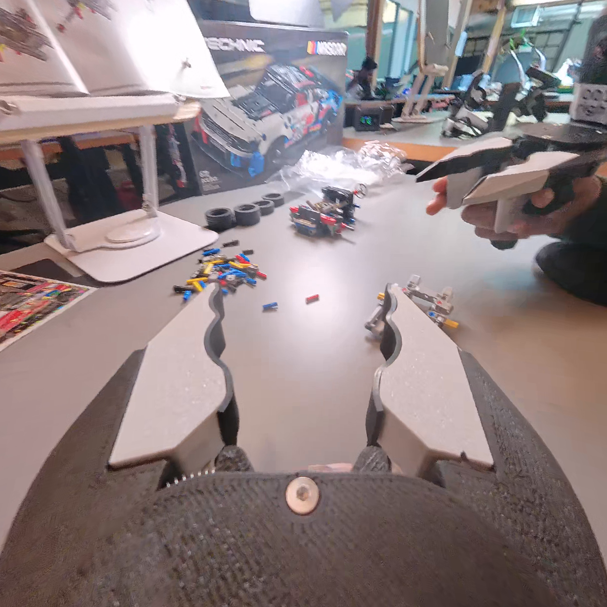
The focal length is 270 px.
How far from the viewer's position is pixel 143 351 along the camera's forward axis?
0.289 ft

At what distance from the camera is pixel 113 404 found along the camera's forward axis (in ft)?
0.23

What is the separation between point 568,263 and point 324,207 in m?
0.30

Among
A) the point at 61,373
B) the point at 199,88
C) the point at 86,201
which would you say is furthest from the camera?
the point at 86,201

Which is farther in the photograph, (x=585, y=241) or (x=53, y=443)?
(x=585, y=241)

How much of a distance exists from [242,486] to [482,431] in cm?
5.6

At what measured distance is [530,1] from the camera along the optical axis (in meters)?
4.77

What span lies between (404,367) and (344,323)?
0.584 feet

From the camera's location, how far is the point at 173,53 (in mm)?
383

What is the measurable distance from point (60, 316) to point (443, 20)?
1.48 m

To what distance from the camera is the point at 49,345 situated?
0.795ft

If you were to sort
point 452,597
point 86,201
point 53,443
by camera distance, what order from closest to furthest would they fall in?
point 452,597, point 53,443, point 86,201

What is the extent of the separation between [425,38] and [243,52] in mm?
782

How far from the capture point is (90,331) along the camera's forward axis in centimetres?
25.6

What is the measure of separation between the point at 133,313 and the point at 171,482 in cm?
26.3

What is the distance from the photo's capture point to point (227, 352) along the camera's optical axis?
23.3 centimetres

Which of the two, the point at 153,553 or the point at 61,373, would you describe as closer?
the point at 153,553

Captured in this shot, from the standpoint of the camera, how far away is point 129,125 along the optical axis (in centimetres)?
33.2

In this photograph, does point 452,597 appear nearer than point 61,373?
Yes

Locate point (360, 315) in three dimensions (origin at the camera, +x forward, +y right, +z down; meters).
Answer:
(0.269, 0.057, 0.013)

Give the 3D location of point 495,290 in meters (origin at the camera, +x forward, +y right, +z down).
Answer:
(0.298, 0.211, -0.014)

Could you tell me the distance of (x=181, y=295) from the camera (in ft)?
0.98

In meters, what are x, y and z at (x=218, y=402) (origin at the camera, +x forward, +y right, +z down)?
(0.071, -0.022, 0.026)
